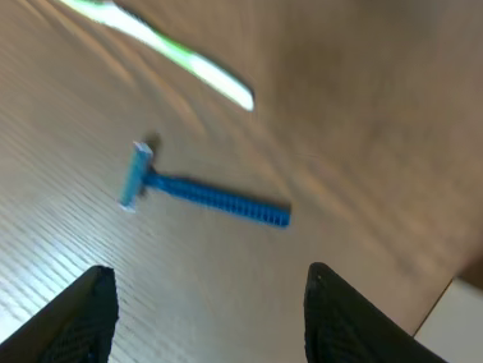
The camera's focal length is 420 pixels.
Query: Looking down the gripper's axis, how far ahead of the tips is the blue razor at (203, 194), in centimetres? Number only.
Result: 17.1
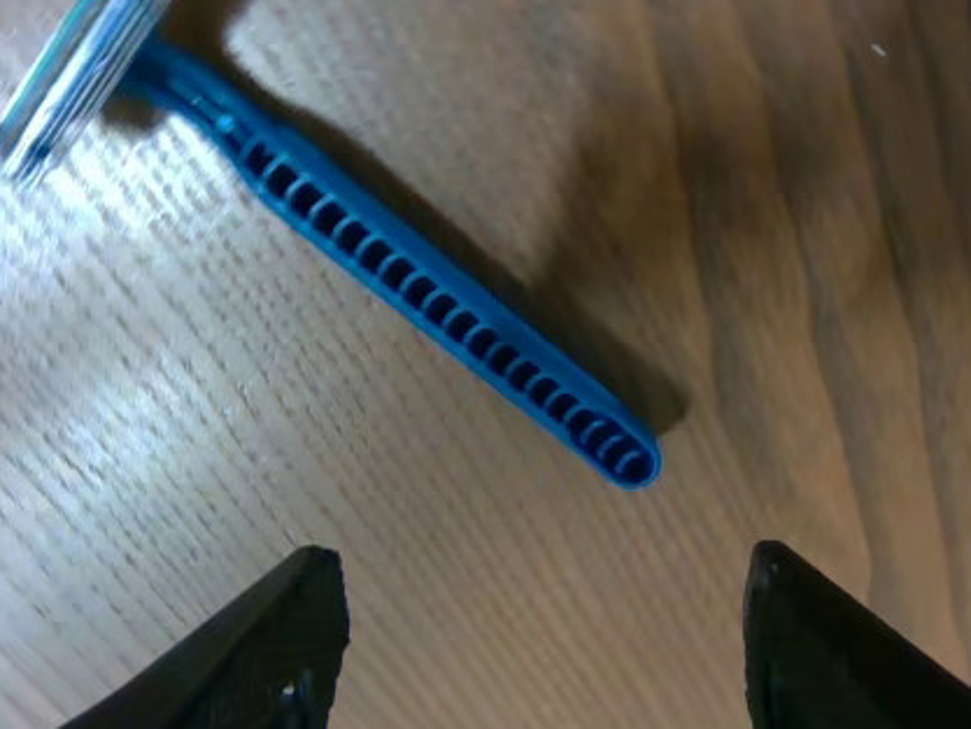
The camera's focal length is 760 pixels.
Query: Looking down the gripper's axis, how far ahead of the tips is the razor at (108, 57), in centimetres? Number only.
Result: 3.1
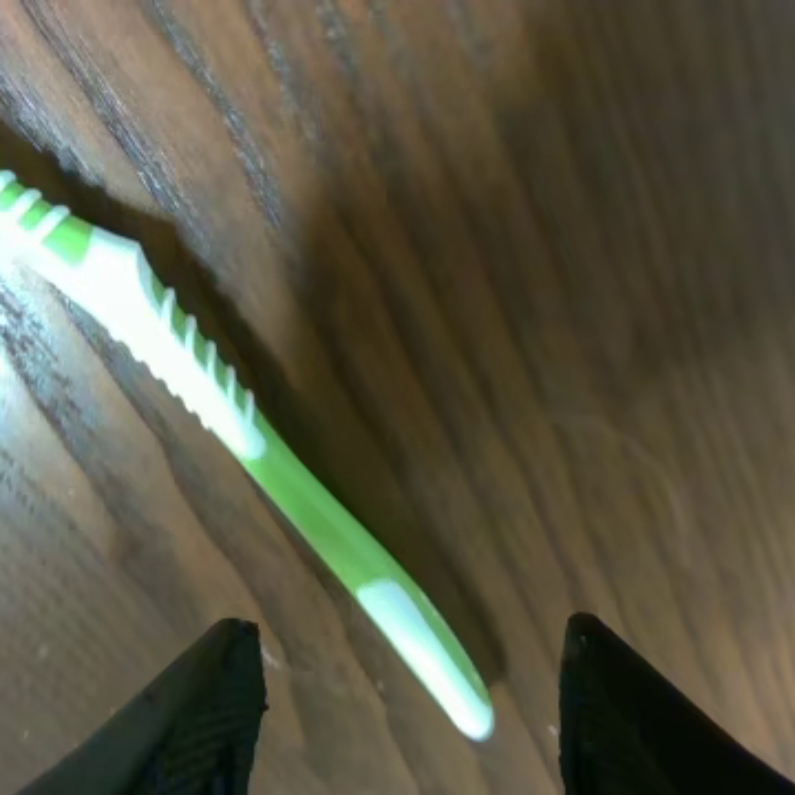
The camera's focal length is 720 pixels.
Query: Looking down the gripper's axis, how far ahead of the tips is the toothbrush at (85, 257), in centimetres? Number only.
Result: 2.8
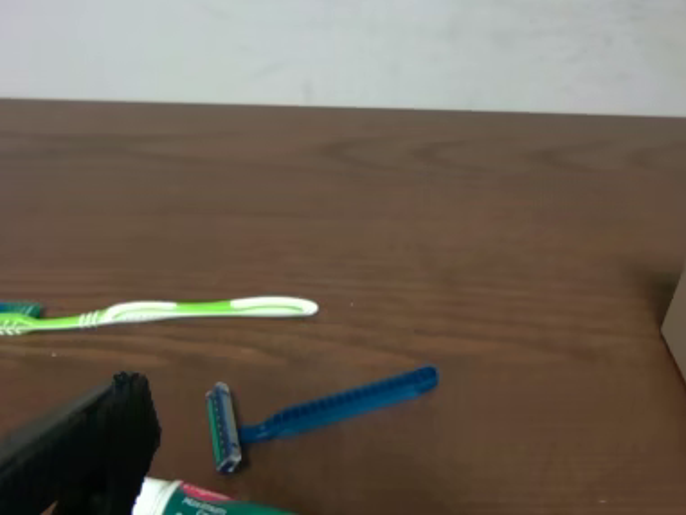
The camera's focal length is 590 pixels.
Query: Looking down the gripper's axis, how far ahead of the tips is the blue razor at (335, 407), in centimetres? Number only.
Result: 14.2
